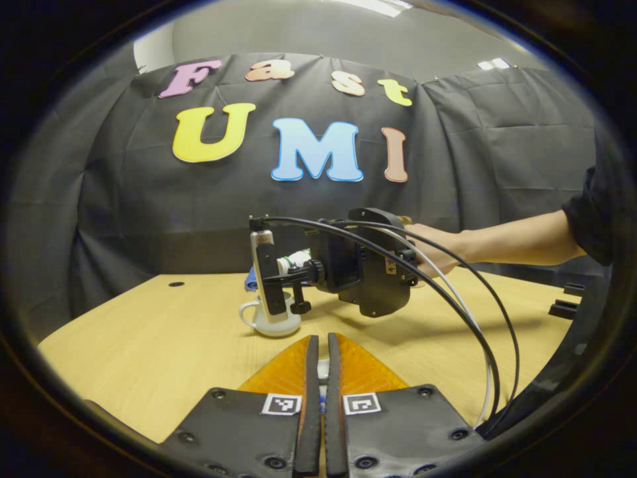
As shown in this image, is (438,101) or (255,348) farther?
(438,101)

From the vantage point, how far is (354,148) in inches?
34.34

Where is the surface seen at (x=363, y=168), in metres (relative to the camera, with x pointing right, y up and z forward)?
(0.199, 0.359, 0.885)

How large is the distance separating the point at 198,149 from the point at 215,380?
2.927ft

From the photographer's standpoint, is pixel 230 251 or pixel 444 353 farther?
pixel 230 251

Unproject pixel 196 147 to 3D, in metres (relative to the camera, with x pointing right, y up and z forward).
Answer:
(-0.505, 0.437, 0.704)

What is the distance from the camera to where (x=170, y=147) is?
67.3cm

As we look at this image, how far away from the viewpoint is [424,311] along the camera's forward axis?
404 mm

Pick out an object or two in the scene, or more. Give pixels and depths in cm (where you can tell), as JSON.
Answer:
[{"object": "blue coaster", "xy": [251, 279]}, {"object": "teapot lid", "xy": [323, 368]}, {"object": "wooden table", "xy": [158, 345], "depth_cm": 25.0}, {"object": "bottle", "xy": [295, 260]}]

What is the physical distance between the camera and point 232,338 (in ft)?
1.047

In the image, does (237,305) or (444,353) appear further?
(237,305)

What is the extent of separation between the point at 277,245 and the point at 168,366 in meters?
0.653

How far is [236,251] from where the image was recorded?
2.582ft

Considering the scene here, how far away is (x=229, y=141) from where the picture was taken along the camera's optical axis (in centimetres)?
73.6

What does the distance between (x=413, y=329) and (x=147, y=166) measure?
112.7 cm

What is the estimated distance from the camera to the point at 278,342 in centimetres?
31.8

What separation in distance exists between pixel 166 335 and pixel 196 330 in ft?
0.216

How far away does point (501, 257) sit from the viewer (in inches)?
9.35
